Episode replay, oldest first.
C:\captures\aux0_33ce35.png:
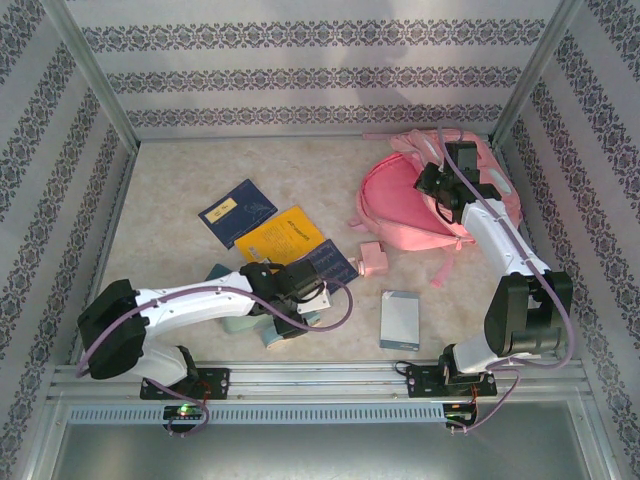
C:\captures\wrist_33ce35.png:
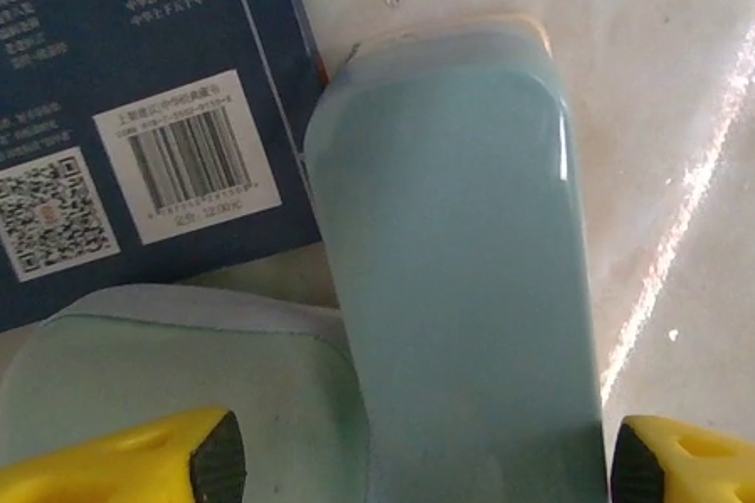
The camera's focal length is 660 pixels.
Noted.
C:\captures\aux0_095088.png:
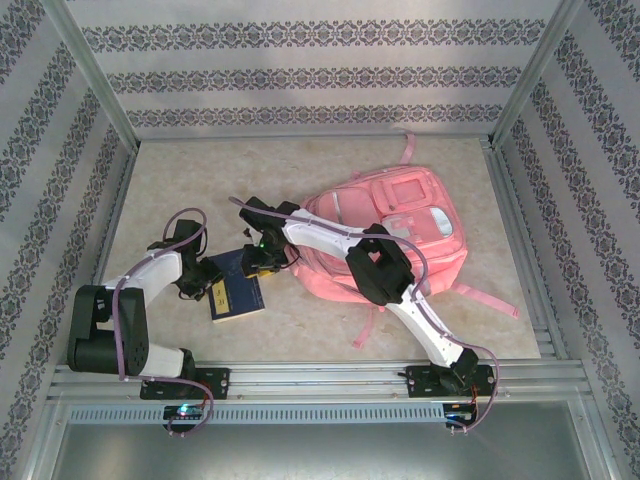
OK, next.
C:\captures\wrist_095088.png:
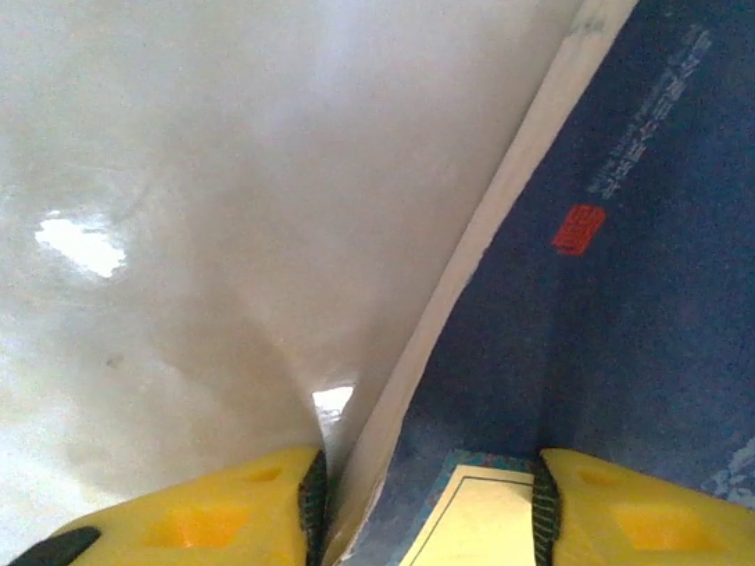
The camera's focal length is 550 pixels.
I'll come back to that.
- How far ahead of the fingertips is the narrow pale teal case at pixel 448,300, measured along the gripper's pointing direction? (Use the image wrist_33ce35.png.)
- 1.5 centimetres
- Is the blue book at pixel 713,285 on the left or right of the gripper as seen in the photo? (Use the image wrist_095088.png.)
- Right
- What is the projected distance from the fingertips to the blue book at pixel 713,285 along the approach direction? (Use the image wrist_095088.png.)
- 0.7 centimetres
